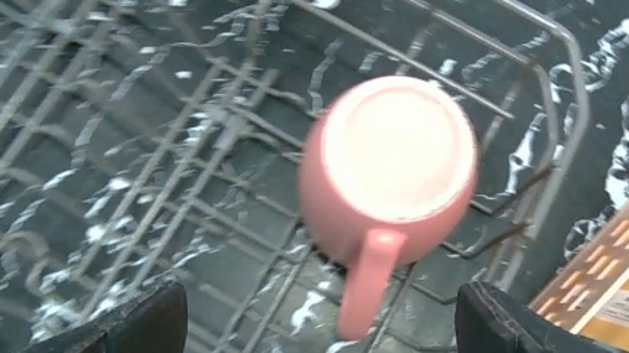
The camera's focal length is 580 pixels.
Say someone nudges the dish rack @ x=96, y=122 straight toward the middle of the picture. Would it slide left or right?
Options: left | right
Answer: right
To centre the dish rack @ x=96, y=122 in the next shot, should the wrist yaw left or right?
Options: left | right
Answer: left
